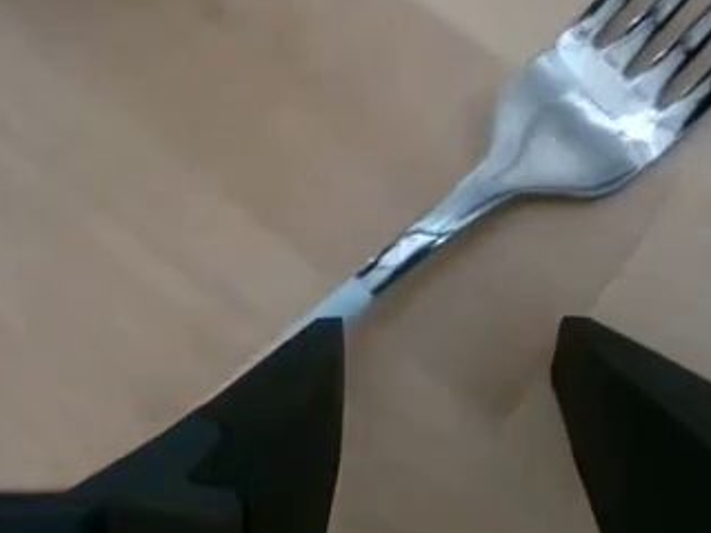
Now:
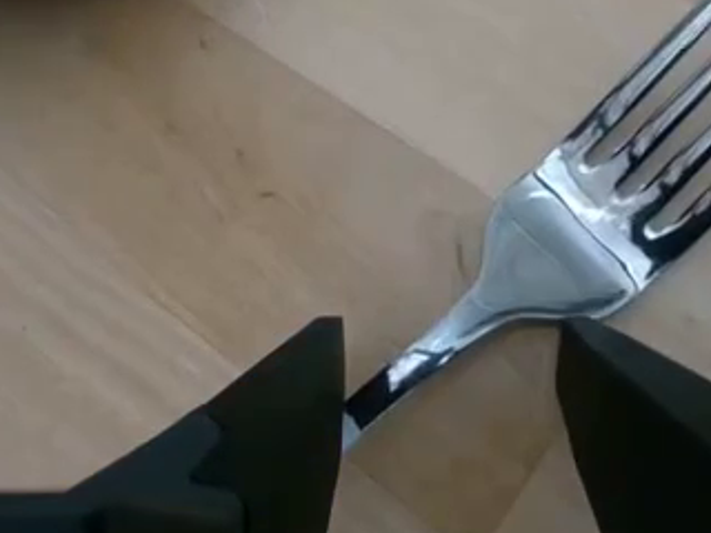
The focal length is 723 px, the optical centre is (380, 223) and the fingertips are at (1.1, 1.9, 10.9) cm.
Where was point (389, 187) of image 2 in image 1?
[413, 64]
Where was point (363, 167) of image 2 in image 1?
[391, 45]
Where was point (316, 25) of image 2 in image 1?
out of view
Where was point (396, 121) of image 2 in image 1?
out of view
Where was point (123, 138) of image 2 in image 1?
[160, 20]
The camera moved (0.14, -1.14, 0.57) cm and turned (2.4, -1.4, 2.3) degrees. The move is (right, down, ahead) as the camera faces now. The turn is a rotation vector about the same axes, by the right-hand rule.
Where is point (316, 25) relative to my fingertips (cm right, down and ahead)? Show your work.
Match in image 1: out of view, so can't triangulate
Depth ≈ 13.4 cm
Right of the camera = (x - centre x) * depth / focal length = (316 - 380) * 13.4 / 723 = -1.2 cm
Down from the camera = (y - centre y) * depth / focal length = (25 - 223) * 13.4 / 723 = -3.7 cm
From the fingertips = (right, down, depth) - fingertips = (-1.2, -3.7, 13.4) - (1.1, 1.9, 10.9) = (-2.3, -5.6, 2.5) cm
Would the fingertips close on that exact spot? no
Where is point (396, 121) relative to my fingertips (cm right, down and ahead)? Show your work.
Match in image 1: out of view, so can't triangulate
Depth ≈ 12.6 cm
Right of the camera = (x - centre x) * depth / focal length = (396 - 380) * 12.6 / 723 = 0.3 cm
Down from the camera = (y - centre y) * depth / focal length = (121 - 223) * 12.6 / 723 = -1.8 cm
From the fingertips = (right, down, depth) - fingertips = (0.3, -1.8, 12.6) - (1.1, 1.9, 10.9) = (-0.8, -3.7, 1.7) cm
Would the fingertips close on that exact spot? no
